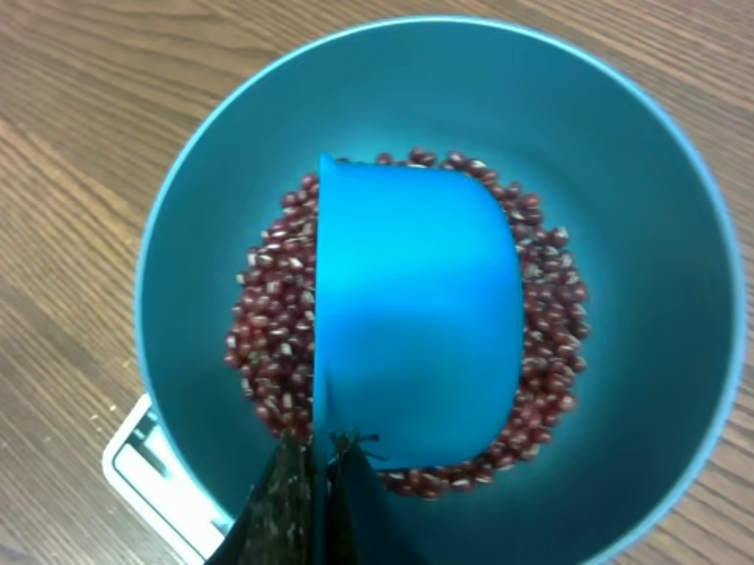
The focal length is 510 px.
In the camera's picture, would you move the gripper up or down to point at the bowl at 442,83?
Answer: Up, in its own frame.
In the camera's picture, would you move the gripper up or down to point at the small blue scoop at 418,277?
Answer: Up, in its own frame.
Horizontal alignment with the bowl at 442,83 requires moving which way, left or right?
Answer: Hmm, right.
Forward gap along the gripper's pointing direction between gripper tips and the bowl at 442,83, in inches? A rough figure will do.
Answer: Estimated 5 in.
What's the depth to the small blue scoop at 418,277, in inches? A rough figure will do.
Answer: The depth is 4 in.
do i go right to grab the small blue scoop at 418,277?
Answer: yes
